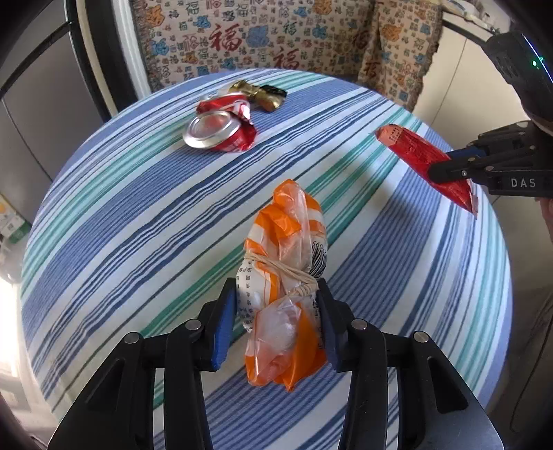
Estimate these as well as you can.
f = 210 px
<question>Find the depth of the spot at pixel (391, 221). Tell me briefly.</question>
<answer>6.8 inches.</answer>
<question>What's the depth of the spot at pixel (310, 53) in this frame? Tell me briefly.</question>
<answer>The spot at pixel (310, 53) sits about 26.0 inches away.</answer>
<question>please estimate depth for the spot at pixel (338, 308)
Tell me briefly.</question>
<answer>About 3.4 inches.</answer>
<question>What's the range from the camera to the spot at pixel (172, 294)? Tell me briefly.</question>
<answer>That's 5.3 inches.</answer>
<question>Verify: the spot at pixel (219, 399) has smaller depth from the camera than the spot at pixel (253, 158).</question>
<answer>yep</answer>
<question>Are the camera and the spot at pixel (392, 215) separated by more than 4 inches?</question>
<answer>yep</answer>
<question>Find the real distance, not the image one, between the spot at pixel (172, 294) and the spot at pixel (310, 53). Tell me briefly.</question>
<answer>Somewhere around 38.2 inches.</answer>
